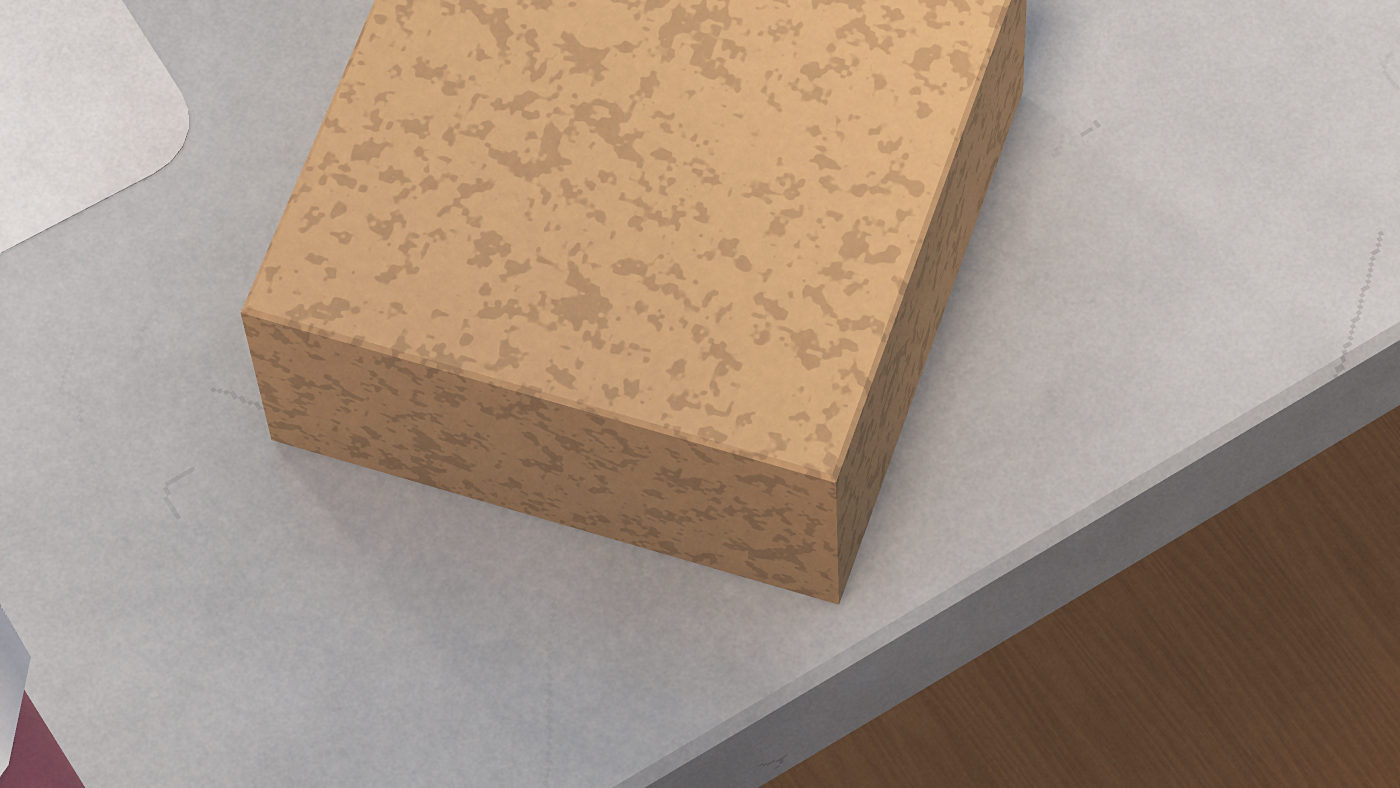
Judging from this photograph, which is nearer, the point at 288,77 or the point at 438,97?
the point at 438,97

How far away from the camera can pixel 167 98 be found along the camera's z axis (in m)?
0.841

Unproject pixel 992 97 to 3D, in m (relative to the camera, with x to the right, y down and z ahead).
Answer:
(0.047, -0.047, 0.803)

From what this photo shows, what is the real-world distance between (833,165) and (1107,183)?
67mm

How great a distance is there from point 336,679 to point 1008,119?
14.5 centimetres

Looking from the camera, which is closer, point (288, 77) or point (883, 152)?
point (883, 152)

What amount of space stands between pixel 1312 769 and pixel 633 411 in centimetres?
70.3

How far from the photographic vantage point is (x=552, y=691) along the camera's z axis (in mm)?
789

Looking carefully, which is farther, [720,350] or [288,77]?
[288,77]

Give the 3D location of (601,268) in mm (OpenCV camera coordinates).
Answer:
(-15, -19, 773)

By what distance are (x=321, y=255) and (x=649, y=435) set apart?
59 millimetres

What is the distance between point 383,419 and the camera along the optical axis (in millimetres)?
789

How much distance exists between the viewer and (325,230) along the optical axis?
778mm

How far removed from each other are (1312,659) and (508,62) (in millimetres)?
700

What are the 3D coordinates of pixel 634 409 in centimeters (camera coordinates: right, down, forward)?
(-1.0, 0.2, 76.1)

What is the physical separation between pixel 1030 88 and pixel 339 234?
128 mm

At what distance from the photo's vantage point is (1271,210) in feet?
2.704

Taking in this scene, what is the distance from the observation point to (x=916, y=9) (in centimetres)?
79.2

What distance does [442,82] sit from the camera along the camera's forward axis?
789mm

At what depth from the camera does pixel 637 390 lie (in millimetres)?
763

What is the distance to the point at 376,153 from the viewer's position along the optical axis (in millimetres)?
784
